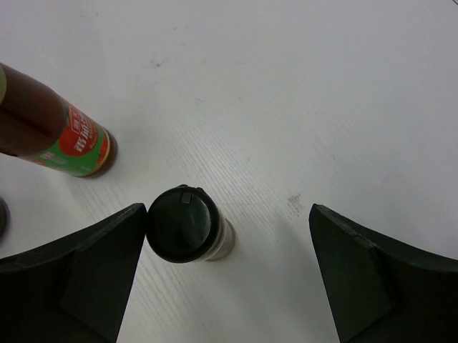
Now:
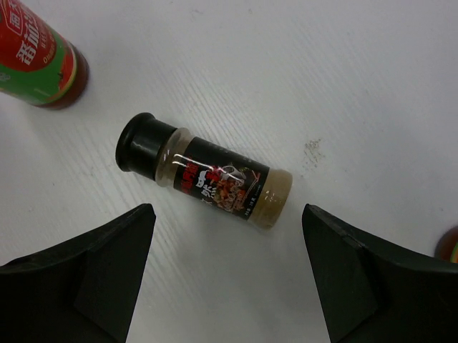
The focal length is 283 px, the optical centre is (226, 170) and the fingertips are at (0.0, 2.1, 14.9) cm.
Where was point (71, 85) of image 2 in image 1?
[105, 160]
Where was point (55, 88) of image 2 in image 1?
[94, 164]
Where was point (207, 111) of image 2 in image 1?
[210, 175]
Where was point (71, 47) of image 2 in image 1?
[106, 132]
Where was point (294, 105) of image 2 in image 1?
[278, 168]
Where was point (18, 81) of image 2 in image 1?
[71, 163]
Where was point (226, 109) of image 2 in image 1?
[225, 173]
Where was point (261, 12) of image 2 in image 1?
[249, 99]
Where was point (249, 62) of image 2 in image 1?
[241, 136]
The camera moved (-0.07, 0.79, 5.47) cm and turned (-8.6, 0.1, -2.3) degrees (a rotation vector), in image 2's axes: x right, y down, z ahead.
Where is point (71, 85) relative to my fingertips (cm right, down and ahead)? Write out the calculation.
Match in image 1: (105, 160)
Lens distortion: small
Corrected for the turn = (105, 160) rotated by (8.6, -0.1, 2.3) degrees = (104, 112)
Disparity in x = 104 - 71 = 33 px
Pixels from centre = 104 - 226 = -122 px
Depth = (focal length × move right - pixels from centre × move ahead) / disparity = (283 × (-0.07) - (-122) × 5.47) / 33 = (-19.81 - (-667.34)) / 33 = 647.53 / 33 = 19.6 cm
Right of the camera = (x - centre x) × depth / focal length = (71 - 226) × 19.6 / 283 = -10.7 cm
Down from the camera = (y - centre y) × depth / focal length = (85 - 170) × 19.6 / 283 = -5.9 cm
Offset = (right, down, depth) - fingertips = (-10.7, -5.9, 19.6) - (0.0, 2.1, 14.9) = (-10.7, -8.0, 4.7) cm
If I closed now, would that point be between the fingertips? no
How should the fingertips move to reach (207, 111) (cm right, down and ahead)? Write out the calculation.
Match in image 1: (210, 175)
Lens distortion: small
Corrected for the turn = (210, 175) rotated by (8.6, -0.1, 2.3) degrees = (210, 132)
Disparity in y = 132 - 111 = 21 px
Pixels from centre = 132 - 170 = -38 px
Depth = (focal length × move down - pixels from centre × move ahead) / disparity = (283 × 0.79 - (-38) × 5.47) / 21 = (223.57 - (-207.86)) / 21 = 431.43 / 21 = 20.5 cm
Right of the camera = (x - centre x) × depth / focal length = (207 - 226) × 20.5 / 283 = -1.4 cm
Down from the camera = (y - centre y) × depth / focal length = (111 - 170) × 20.5 / 283 = -4.3 cm
Offset = (right, down, depth) - fingertips = (-1.4, -4.3, 20.5) - (0.0, 2.1, 14.9) = (-1.4, -6.4, 5.6) cm
If I closed now, would that point be between the fingertips? no
